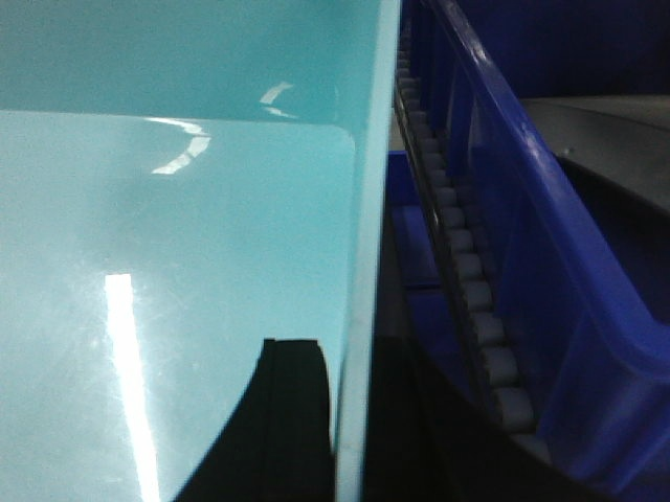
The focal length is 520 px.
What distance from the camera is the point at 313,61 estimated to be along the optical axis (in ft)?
0.66

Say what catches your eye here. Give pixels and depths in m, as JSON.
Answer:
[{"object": "dark blue bin", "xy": [545, 261], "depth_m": 0.316}]

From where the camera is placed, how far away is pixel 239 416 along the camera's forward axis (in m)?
0.08

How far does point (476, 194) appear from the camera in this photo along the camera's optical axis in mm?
483

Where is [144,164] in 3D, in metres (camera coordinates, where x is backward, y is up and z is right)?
(-0.204, 0.027, -0.074)

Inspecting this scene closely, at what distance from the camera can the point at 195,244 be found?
0.645 feet

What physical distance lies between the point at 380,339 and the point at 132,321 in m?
0.12

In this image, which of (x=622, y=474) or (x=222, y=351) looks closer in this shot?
(x=222, y=351)

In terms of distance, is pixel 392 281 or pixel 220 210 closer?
pixel 220 210

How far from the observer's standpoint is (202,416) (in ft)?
0.60

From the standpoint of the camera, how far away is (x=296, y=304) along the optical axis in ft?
0.63

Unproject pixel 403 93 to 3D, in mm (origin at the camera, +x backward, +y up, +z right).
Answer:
(-734, 198, 100)

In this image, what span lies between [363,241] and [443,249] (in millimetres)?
437

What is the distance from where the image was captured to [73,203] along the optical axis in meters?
0.20

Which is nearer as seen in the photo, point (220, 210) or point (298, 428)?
point (298, 428)

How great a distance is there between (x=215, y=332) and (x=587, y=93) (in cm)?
67.5

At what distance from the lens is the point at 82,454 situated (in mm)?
176
